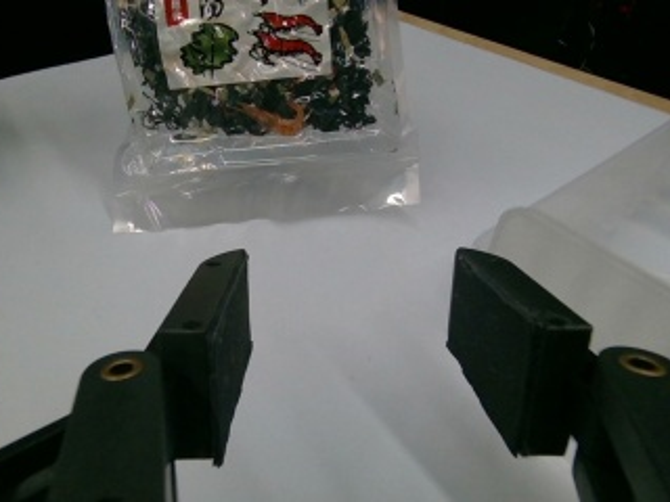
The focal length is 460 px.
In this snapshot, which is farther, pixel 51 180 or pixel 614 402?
pixel 51 180

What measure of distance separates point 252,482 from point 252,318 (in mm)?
80

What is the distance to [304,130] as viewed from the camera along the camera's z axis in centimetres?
29.9

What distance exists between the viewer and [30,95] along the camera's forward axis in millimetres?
421

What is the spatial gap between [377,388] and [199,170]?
0.596 ft

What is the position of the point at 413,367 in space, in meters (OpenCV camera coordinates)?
(0.036, 0.053, 0.211)

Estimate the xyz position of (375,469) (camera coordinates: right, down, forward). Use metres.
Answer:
(0.016, 0.085, 0.177)

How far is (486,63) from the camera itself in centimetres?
46.8

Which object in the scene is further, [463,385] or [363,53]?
[363,53]

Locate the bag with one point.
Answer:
[254, 86]

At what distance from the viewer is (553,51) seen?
1.521m

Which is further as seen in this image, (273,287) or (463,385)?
(273,287)

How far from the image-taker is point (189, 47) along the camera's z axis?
26.5 centimetres

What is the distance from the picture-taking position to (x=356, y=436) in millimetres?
187

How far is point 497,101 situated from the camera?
406 millimetres

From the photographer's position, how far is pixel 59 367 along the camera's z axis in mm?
208

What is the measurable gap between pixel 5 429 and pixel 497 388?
0.204 metres

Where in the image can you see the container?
[645,220]

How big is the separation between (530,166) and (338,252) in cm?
16.4
